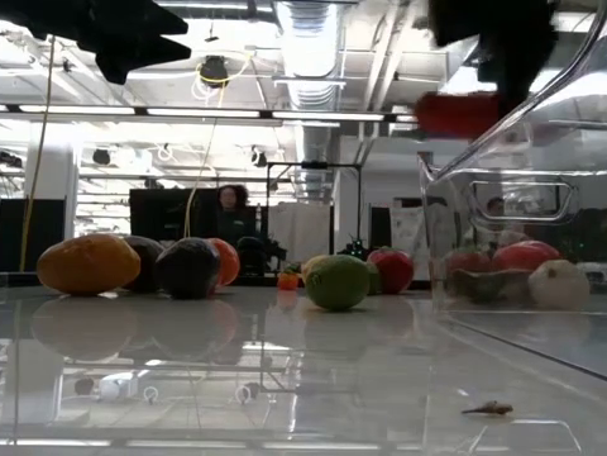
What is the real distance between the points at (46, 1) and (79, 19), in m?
0.03
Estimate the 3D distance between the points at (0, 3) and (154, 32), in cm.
13.3
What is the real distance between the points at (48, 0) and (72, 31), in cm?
2.9
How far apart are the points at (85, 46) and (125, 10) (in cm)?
7.0
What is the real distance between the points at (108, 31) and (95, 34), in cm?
4.6
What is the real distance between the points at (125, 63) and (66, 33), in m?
0.06
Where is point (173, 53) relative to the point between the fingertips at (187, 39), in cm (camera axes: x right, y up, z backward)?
-2.1, -0.8, -1.7
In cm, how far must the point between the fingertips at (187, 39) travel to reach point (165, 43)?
3.5
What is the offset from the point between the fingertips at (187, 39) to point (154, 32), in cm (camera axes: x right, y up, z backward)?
-2.0, -0.8, 3.5
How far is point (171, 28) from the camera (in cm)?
40.1
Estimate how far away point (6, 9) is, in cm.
38.0
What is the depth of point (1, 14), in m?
0.38
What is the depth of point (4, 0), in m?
0.37
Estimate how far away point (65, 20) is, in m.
0.38
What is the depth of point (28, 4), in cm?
37.5
